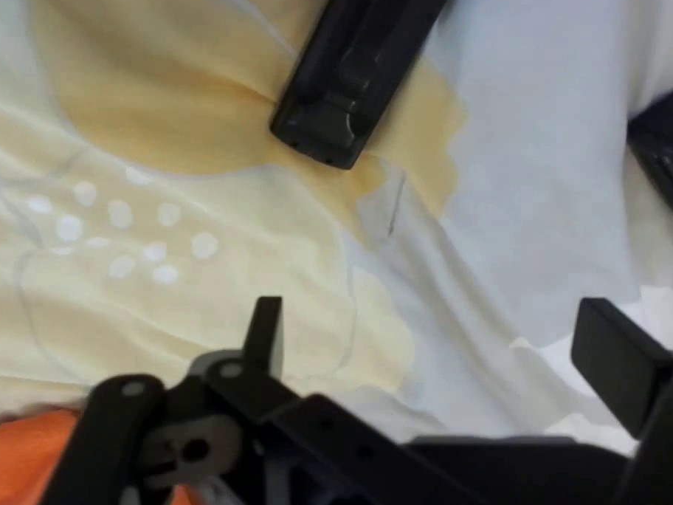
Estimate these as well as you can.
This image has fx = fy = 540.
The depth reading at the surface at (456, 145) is 29.1 cm.
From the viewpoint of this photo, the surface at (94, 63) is 22.2 cm away.
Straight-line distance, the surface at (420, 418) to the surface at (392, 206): 19.7 cm.
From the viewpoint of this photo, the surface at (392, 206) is 31.4 cm away.
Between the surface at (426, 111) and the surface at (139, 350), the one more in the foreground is the surface at (426, 111).
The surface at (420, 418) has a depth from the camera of 42.7 cm.
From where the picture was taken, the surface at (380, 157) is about 29.3 cm away.
